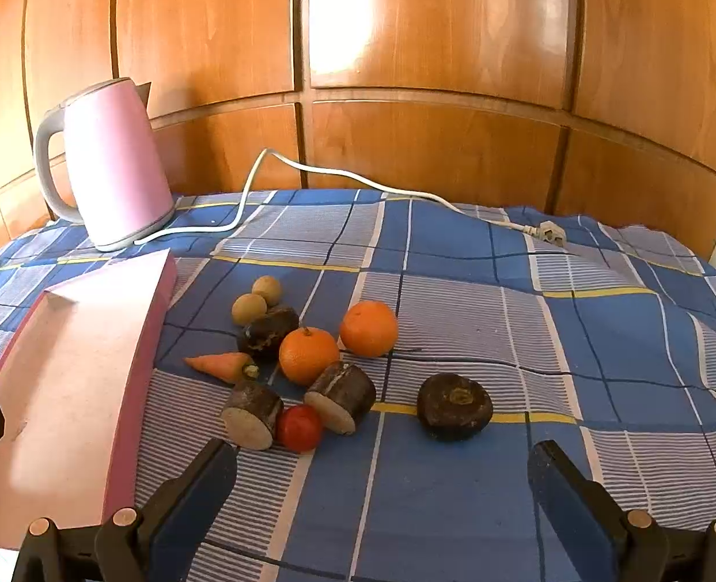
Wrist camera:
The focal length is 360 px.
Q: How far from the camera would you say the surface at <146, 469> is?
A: 16.5 cm
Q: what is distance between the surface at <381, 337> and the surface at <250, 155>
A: 44.1 cm
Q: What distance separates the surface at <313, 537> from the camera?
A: 13.9 cm
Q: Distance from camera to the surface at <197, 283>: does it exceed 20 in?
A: no
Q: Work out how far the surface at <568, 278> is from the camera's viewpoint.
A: 31.2 cm
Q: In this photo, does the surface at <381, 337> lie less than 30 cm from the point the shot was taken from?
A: yes
